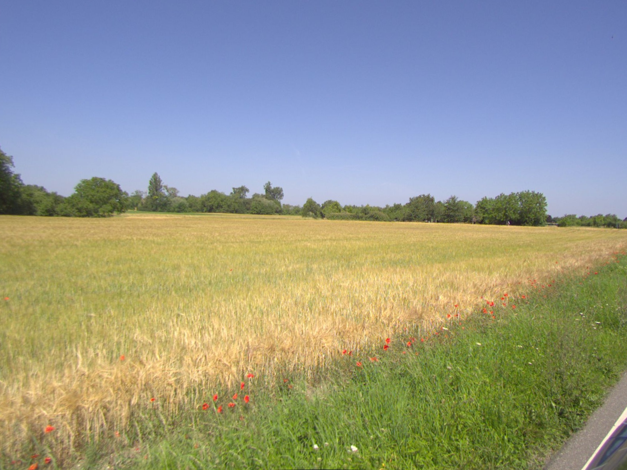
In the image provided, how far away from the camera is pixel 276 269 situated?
11848 mm

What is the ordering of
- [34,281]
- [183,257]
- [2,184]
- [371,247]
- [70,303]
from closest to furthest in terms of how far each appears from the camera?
[70,303]
[34,281]
[183,257]
[371,247]
[2,184]

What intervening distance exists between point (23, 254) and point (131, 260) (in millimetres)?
3838

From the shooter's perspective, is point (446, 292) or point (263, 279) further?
point (263, 279)

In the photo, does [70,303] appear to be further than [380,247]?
No

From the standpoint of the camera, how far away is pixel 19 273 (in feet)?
32.8

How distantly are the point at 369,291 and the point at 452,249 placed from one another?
14331 millimetres

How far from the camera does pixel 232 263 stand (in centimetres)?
1371

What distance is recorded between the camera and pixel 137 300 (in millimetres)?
7858

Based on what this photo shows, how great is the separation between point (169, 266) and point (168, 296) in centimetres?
441

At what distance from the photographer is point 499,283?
8565 mm

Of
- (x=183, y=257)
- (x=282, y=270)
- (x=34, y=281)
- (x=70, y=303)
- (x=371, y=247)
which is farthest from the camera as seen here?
(x=371, y=247)

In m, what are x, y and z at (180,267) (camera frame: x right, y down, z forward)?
(-4.16, 0.97, 12.31)

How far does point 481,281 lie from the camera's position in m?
9.24

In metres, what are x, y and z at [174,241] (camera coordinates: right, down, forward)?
(-7.47, 0.32, 21.19)

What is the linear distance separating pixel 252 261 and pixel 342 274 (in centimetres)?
375

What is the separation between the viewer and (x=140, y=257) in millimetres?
13481

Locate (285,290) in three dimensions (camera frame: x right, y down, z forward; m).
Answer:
(-0.68, 1.29, 9.46)

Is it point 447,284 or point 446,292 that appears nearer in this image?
point 446,292

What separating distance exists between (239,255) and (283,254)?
1.92 metres

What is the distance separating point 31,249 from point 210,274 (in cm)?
871

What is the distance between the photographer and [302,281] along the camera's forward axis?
9.56 meters

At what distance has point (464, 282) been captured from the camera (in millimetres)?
9108
